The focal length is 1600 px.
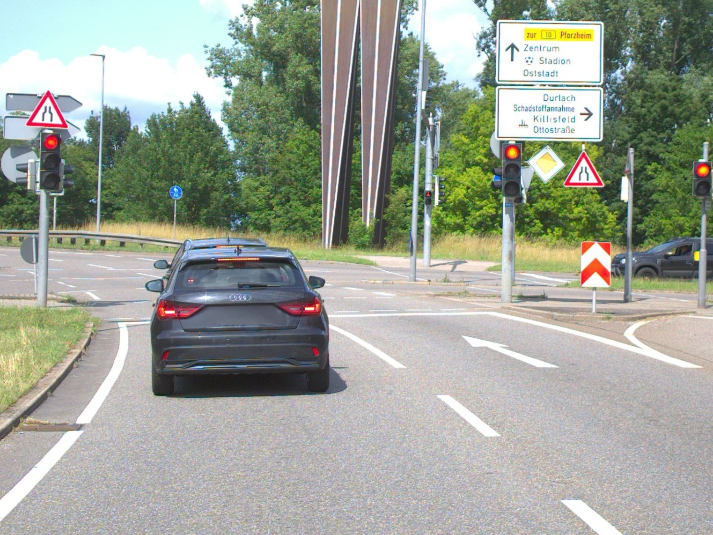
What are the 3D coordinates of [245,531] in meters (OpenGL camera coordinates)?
(-0.58, -1.38, -8.44)

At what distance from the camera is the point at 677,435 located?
1251cm

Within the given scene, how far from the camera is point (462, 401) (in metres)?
14.8

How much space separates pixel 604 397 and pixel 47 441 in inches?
222

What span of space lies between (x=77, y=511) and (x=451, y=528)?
2.11m

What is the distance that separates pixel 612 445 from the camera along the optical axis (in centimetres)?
1195

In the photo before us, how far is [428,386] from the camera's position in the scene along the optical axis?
635 inches

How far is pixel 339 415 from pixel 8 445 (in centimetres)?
321

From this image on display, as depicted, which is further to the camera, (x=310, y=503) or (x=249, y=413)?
(x=249, y=413)

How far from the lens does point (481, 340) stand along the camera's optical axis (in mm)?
22323

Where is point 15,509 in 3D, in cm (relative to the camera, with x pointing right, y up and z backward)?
(-193, -136, -910)

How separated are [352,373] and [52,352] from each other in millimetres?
3387

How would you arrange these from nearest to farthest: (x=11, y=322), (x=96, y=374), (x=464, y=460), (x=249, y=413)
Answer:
(x=464, y=460)
(x=249, y=413)
(x=96, y=374)
(x=11, y=322)

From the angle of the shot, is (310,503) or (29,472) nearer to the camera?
(310,503)

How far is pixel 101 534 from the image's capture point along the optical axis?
8.40 m

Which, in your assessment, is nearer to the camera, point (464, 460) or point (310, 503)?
point (310, 503)

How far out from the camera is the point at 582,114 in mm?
33195

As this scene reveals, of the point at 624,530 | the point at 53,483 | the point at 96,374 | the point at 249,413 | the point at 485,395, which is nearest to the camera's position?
the point at 624,530

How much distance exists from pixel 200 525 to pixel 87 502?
116cm

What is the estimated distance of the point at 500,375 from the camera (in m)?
17.4

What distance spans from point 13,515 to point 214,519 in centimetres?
112

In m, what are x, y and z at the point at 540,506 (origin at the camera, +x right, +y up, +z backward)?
(1.05, -1.36, -9.18)

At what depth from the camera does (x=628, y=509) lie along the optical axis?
9.17 meters
